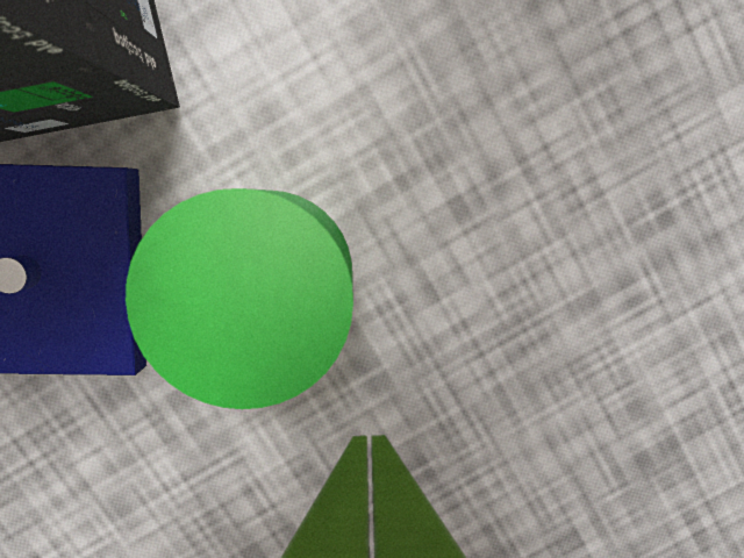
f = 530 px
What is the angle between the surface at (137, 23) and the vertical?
0°
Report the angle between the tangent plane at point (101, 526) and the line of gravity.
90°
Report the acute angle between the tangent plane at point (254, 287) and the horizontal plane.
0°
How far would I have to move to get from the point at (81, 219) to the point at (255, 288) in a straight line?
0.077 m
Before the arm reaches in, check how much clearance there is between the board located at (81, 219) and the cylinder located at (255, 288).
0.016 m
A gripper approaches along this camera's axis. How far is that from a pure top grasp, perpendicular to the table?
9°
